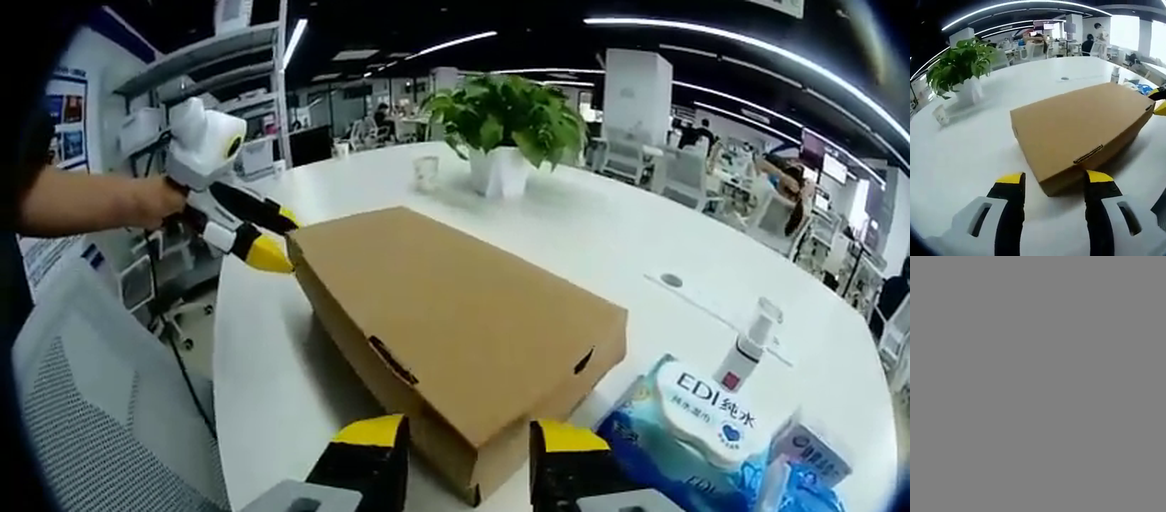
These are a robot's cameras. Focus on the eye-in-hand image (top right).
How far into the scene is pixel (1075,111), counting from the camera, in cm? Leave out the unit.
16.9

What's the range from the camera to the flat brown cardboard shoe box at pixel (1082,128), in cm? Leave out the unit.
14.1

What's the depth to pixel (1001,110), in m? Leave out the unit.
0.390

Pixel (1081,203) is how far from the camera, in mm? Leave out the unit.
154

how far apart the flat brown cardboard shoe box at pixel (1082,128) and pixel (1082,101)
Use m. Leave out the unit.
0.068

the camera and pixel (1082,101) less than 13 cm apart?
no

